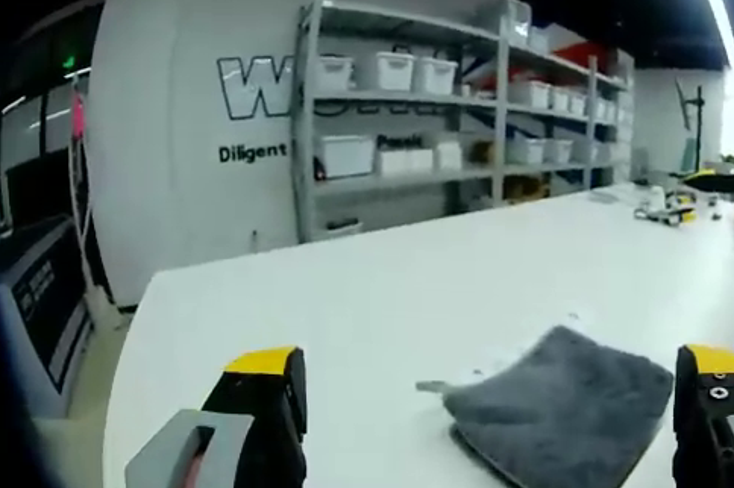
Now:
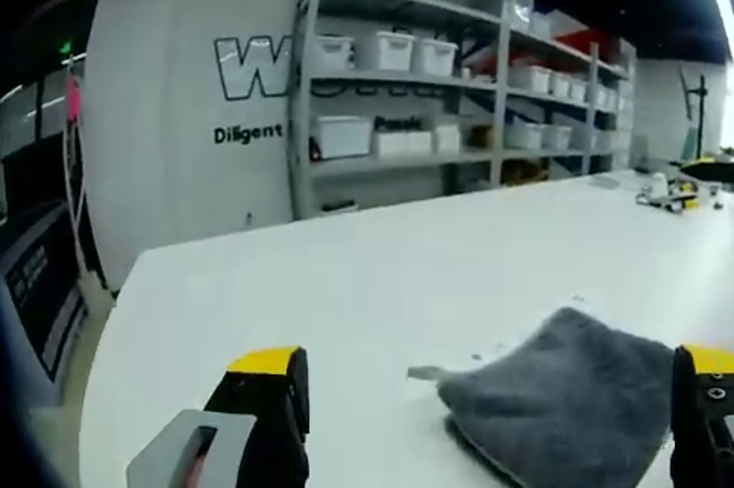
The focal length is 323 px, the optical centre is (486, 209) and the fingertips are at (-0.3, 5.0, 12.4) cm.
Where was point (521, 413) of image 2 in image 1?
[516, 421]
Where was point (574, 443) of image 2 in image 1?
[561, 447]
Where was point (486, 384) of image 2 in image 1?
[485, 395]
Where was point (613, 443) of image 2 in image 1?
[596, 446]
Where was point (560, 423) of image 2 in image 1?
[550, 430]
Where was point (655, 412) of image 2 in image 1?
[636, 420]
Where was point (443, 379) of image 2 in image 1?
[448, 392]
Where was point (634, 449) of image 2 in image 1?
[615, 451]
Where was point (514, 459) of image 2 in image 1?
[510, 461]
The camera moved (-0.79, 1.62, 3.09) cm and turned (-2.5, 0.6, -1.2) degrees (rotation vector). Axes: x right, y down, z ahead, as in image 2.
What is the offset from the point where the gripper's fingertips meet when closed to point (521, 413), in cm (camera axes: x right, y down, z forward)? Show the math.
In image 1: (516, 421)
Lens distortion: too large to triangulate
Depth by eye ~ 20.6 cm
Right of the camera ~ 2.6 cm
Down from the camera ~ 15.3 cm
Offset = (right, down, depth) - fingertips = (2.6, 15.3, 20.6) - (-0.3, 5.0, 12.4) = (2.9, 10.3, 8.2) cm
Would the fingertips close on that exact spot? no
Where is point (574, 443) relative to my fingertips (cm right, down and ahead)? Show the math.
In image 1: (561, 447)
Lens distortion: too large to triangulate
Depth by eye ~ 18.1 cm
Right of the camera ~ 6.3 cm
Down from the camera ~ 16.8 cm
Offset = (right, down, depth) - fingertips = (6.3, 16.8, 18.1) - (-0.3, 5.0, 12.4) = (6.6, 11.8, 5.7) cm
Would the fingertips close on that exact spot? no
